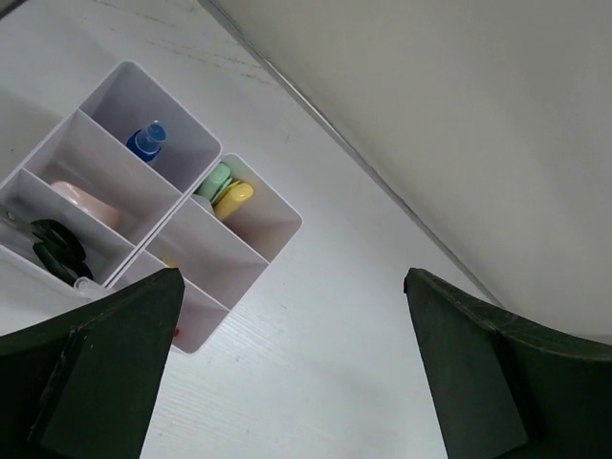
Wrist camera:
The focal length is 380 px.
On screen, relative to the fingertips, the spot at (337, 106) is higher.
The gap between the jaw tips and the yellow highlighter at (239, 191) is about 19.3 cm.
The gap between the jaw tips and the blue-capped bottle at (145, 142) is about 19.7 cm.
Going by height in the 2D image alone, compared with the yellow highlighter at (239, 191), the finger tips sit lower.
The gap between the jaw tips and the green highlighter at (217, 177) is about 19.1 cm.
